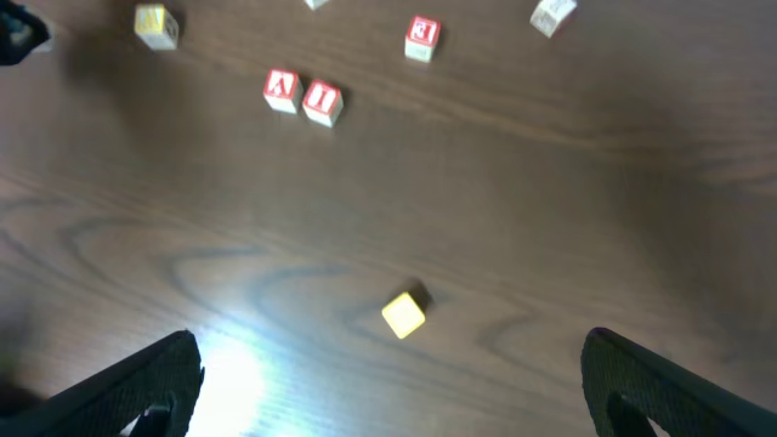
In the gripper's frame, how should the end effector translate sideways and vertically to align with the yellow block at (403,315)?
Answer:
It's 1.6 centimetres to the right and 16.0 centimetres down.
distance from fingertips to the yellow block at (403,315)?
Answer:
The yellow block at (403,315) is 27.1 centimetres away.
